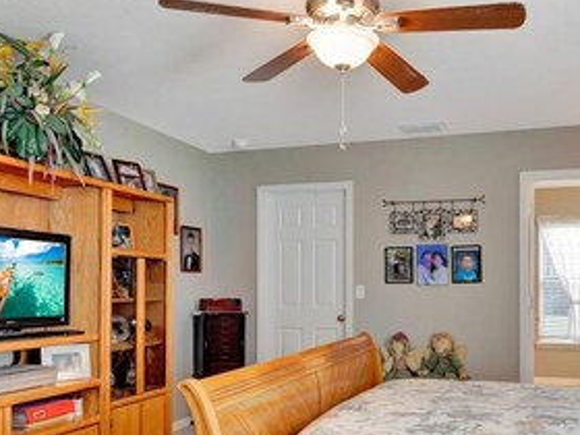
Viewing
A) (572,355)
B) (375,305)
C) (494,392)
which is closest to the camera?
(494,392)

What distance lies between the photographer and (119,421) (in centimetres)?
351

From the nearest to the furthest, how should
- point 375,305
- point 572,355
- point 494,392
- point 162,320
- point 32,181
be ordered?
point 494,392
point 32,181
point 162,320
point 375,305
point 572,355

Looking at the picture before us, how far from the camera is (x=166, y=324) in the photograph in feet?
13.3

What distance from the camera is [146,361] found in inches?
155

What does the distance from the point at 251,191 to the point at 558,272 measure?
12.1 feet

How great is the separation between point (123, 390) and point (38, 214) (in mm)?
1194

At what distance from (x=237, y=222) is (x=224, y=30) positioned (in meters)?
2.75

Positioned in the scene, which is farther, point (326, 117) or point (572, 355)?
point (572, 355)

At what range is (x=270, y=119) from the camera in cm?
460

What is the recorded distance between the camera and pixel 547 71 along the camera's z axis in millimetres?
3441

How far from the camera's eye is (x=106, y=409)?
11.2ft

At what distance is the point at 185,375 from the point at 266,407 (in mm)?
3189

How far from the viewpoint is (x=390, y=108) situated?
4.27 m

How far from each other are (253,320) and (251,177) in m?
1.34

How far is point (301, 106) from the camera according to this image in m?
4.28

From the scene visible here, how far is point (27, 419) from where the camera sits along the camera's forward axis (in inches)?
119

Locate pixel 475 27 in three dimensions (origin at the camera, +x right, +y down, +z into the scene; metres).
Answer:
(0.69, -0.69, 2.20)

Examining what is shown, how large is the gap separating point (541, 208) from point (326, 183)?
294 centimetres

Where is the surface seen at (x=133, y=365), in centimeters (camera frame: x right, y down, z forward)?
(-100, 97, 382)

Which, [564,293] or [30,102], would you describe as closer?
[30,102]

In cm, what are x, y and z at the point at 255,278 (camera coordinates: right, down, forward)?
(-30, 59, 550)

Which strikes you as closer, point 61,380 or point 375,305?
point 61,380
